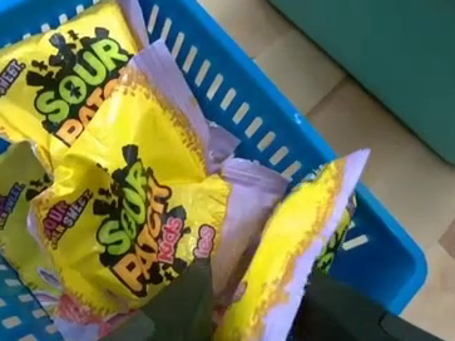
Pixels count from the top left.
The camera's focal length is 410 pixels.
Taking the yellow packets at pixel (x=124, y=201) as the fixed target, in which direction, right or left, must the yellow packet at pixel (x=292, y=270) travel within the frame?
left

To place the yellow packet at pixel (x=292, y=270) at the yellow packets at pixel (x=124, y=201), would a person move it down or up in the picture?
up

